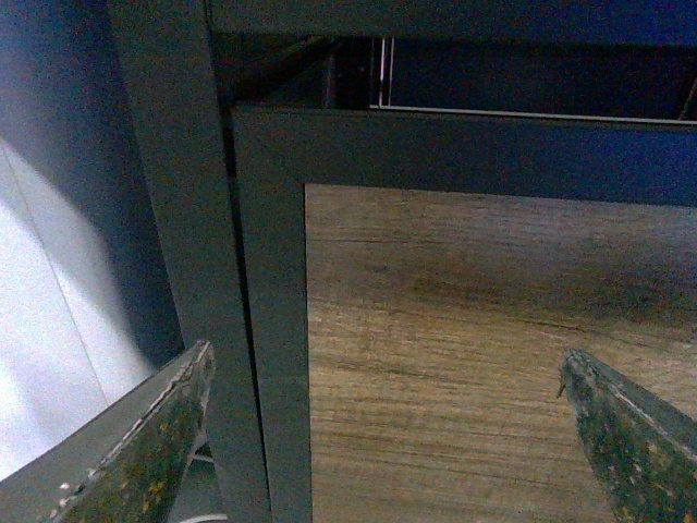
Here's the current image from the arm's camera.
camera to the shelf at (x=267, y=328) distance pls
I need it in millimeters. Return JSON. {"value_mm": 218}
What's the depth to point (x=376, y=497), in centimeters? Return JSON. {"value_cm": 29.6}
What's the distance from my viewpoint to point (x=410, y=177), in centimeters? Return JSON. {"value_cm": 16.4}
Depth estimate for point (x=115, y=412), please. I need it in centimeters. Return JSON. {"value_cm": 7.2}
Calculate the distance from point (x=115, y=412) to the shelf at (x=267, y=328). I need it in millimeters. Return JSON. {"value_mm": 146}
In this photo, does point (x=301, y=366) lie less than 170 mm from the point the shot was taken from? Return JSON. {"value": false}
